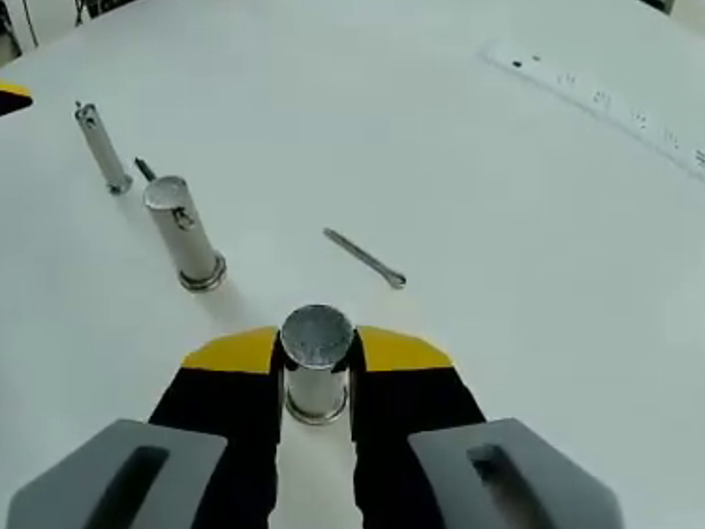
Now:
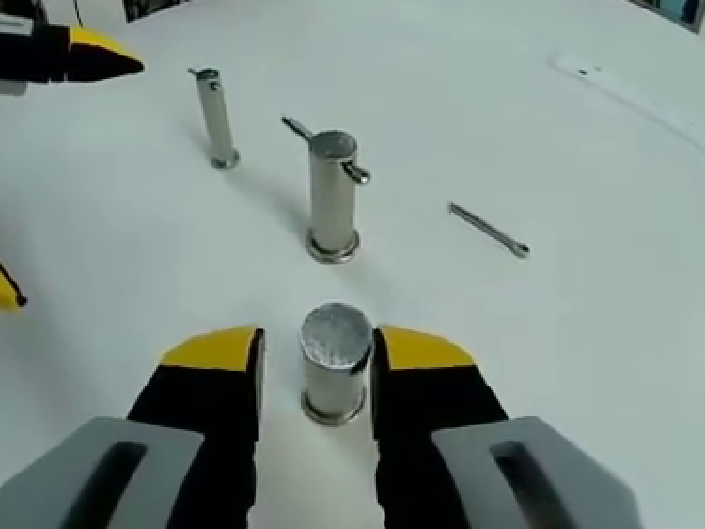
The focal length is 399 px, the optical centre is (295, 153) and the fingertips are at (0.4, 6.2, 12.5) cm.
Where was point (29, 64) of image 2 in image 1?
out of view
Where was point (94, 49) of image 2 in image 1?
out of view
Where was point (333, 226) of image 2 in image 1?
[196, 256]
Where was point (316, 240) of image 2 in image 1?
[182, 270]
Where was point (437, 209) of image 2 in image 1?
[315, 233]
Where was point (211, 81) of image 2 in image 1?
[89, 118]
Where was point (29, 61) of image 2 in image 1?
out of view
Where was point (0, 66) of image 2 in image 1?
out of view
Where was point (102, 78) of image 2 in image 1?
out of view
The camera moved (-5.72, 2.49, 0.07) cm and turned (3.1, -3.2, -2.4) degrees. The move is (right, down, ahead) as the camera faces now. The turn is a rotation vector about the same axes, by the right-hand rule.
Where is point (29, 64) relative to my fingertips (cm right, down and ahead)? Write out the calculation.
In image 1: out of view, so can't triangulate
Depth: about 17.3 cm
Right of the camera: about -14.1 cm
Down from the camera: about -4.7 cm
From the fingertips = (right, down, depth) - fingertips = (-14.1, -4.7, 17.3) - (0.4, 6.2, 12.5) = (-14.5, -10.9, 4.8) cm
Would the fingertips close on that exact spot? no
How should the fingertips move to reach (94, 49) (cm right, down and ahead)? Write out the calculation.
In image 1: out of view, so can't triangulate
Depth: about 19.1 cm
Right of the camera: about -10.8 cm
Down from the camera: about -5.6 cm
From the fingertips = (right, down, depth) - fingertips = (-10.8, -5.6, 19.1) - (0.4, 6.2, 12.5) = (-11.2, -11.8, 6.6) cm
Would the fingertips close on that exact spot? no
